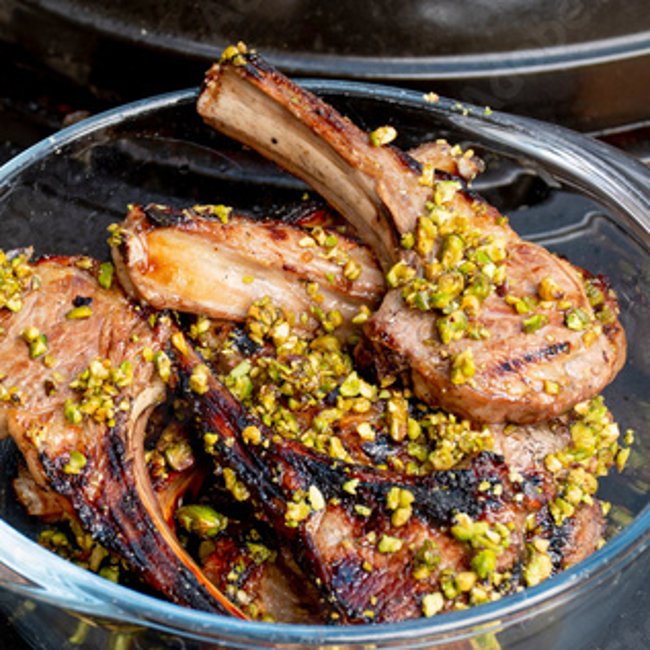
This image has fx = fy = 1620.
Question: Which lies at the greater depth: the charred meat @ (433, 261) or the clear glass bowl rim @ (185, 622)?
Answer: the charred meat

